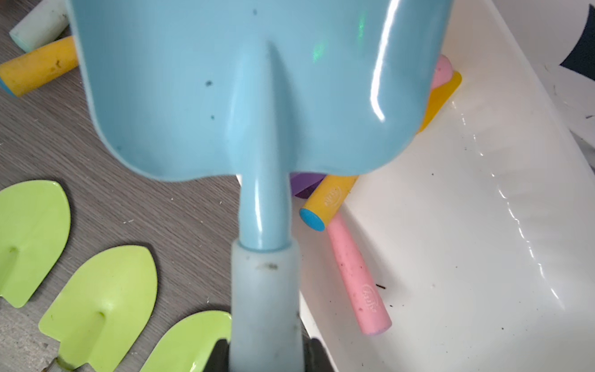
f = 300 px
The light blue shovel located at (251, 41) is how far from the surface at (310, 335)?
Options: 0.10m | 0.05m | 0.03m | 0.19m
0.19m
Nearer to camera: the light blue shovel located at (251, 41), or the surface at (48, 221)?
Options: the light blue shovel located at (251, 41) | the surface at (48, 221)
the light blue shovel located at (251, 41)
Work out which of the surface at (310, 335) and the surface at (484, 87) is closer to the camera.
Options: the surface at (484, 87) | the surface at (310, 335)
the surface at (310, 335)
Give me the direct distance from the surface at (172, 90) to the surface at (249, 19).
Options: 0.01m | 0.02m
0.02m
